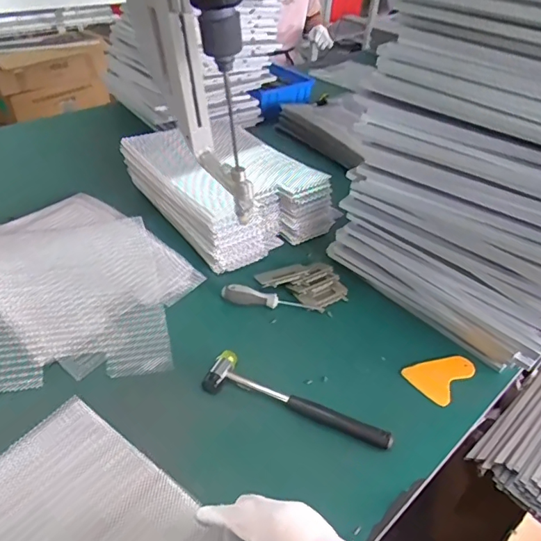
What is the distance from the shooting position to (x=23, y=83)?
85.56 inches

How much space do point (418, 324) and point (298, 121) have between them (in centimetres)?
68.3

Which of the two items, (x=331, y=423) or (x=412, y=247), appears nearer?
(x=331, y=423)

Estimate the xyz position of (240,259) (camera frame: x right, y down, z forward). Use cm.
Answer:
(-5.1, -1.8, 80.5)

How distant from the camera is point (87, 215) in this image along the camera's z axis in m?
0.843

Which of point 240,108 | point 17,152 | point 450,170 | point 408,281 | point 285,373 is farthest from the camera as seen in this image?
point 240,108

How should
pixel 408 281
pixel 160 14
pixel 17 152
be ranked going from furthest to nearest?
pixel 17 152
pixel 408 281
pixel 160 14

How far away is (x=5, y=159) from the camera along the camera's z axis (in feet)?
3.455

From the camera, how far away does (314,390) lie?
0.652 m

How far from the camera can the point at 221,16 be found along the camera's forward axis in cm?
30.2

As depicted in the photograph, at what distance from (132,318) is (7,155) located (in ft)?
2.040

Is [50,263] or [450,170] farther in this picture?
[50,263]

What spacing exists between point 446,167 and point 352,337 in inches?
11.17

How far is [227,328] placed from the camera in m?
0.714

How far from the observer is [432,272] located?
70.6 cm

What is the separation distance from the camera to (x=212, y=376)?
619mm

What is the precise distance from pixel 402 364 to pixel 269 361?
0.625 ft

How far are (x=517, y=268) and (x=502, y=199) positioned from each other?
96mm

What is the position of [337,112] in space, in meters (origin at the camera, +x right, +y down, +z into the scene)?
(0.159, -0.374, 1.141)

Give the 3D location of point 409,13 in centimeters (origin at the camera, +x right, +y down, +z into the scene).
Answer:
(15.4, -28.5, 53.4)

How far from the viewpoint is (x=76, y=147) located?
3.393 ft

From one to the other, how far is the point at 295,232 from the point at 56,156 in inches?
22.03

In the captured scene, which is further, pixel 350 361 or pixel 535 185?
pixel 350 361
